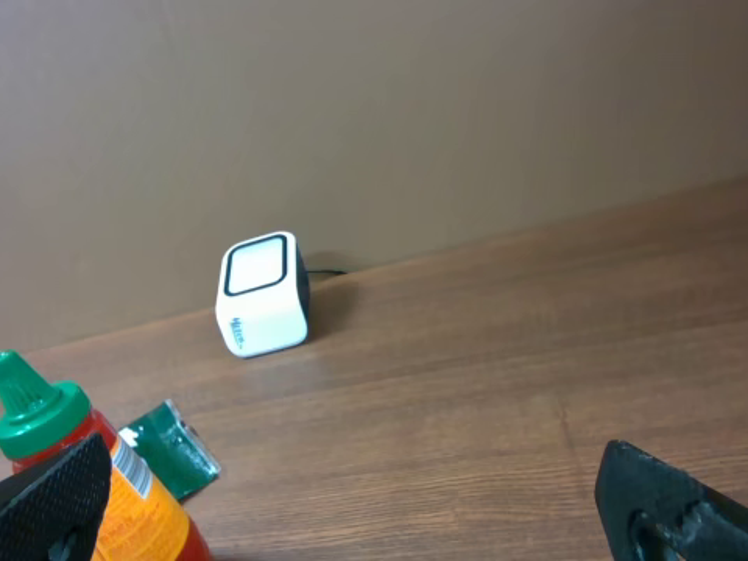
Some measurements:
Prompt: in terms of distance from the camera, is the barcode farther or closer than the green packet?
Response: Closer

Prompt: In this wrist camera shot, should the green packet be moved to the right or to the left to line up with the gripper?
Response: Right

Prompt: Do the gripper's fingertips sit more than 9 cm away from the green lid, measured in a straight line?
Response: Yes

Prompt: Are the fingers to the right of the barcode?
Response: Yes

